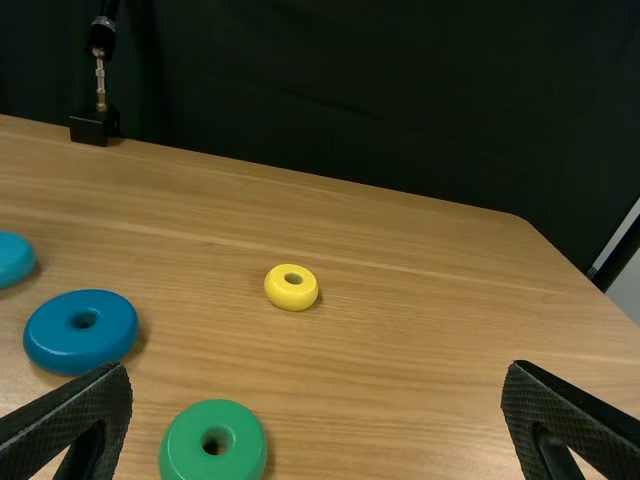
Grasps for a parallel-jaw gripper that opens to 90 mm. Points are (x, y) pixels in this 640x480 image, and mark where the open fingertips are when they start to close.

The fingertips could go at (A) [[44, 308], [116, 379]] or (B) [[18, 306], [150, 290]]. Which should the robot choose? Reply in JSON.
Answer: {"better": "A", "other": "slips"}

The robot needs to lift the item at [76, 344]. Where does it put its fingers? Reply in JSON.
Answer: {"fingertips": [[4, 353], [152, 324]]}

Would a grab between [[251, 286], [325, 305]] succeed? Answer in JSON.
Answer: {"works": true}

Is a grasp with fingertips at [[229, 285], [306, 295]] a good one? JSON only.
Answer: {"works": false, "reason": "finger_hits_object"}

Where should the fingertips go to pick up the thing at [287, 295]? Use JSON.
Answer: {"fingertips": [[252, 283], [326, 302]]}

